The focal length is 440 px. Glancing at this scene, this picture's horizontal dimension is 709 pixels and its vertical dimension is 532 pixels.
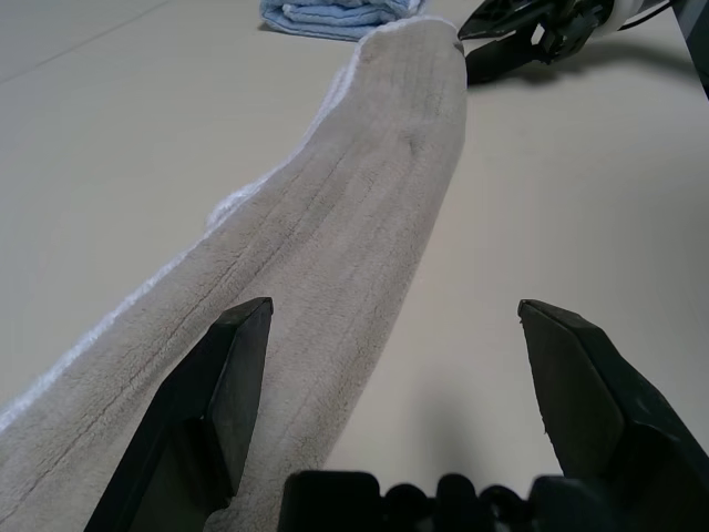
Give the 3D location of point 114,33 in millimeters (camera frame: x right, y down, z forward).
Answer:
(-274, -270, 495)

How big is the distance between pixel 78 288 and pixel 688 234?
1.131 feet

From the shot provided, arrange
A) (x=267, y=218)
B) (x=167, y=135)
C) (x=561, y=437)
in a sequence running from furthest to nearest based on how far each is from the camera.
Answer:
(x=167, y=135), (x=267, y=218), (x=561, y=437)

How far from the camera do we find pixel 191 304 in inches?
8.34

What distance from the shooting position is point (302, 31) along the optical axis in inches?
18.77

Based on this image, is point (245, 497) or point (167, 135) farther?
point (167, 135)

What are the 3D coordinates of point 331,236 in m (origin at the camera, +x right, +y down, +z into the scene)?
(-0.013, -0.018, 0.246)

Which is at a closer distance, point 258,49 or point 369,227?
point 369,227

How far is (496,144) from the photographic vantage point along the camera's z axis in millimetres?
322

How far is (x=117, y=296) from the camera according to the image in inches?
8.88

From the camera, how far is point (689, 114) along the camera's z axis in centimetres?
34.9

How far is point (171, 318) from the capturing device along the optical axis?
20.6 centimetres

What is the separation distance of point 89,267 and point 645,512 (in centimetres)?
26.1

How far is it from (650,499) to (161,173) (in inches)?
12.27

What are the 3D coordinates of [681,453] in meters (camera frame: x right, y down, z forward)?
(0.049, 0.028, 0.065)

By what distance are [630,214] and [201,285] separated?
254 mm

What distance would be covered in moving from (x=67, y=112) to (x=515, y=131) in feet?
1.211

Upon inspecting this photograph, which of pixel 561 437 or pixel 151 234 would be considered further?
pixel 151 234

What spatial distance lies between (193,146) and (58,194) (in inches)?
3.72

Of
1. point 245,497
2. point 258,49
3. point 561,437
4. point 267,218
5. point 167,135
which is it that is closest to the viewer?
point 561,437

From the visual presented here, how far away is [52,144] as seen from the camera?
33.1 cm

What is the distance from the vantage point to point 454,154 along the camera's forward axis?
1.019 feet

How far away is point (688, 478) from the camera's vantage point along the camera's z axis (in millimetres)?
64
